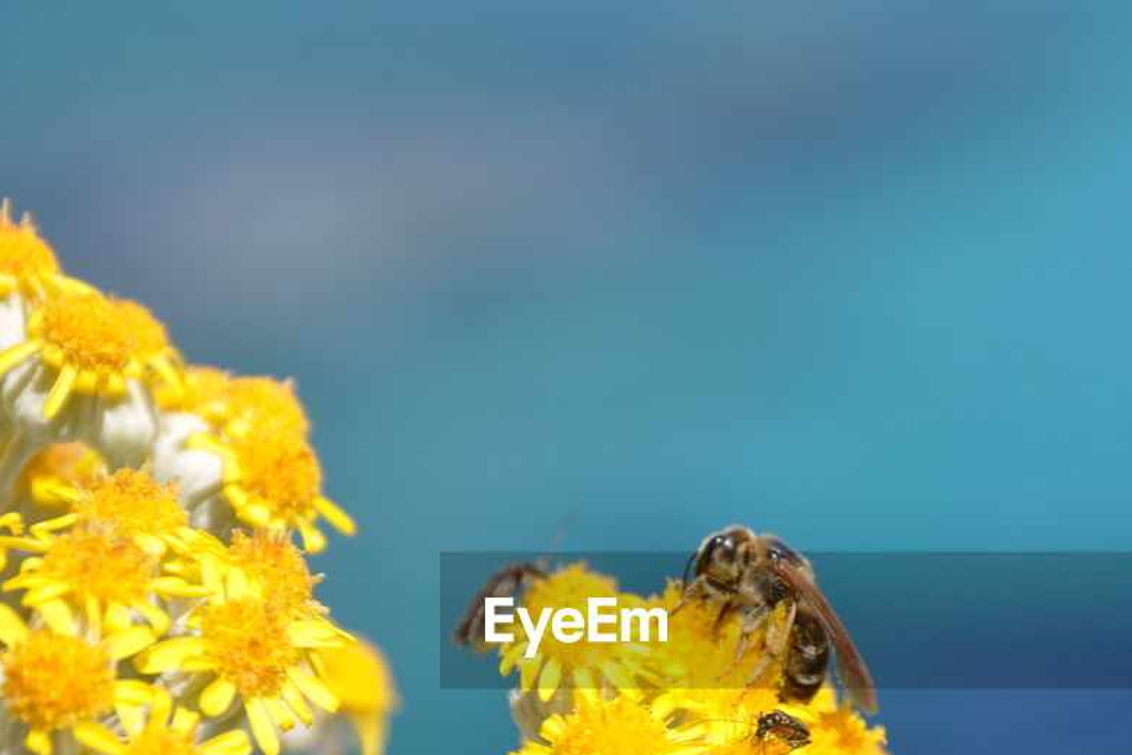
3D dist the bee near (780, 605) to the yellow disc floret near (252, 660): 3.9 cm
nearer item, the bee near (780, 605) vs the yellow disc floret near (252, 660): The yellow disc floret
estimated depth of point (120, 448): 14.3 cm
point (606, 752) distance from point (120, 448): 3.7 cm
point (268, 647) depth estimate: 13.3 cm
point (268, 647) distance from point (179, 637): 0.5 cm
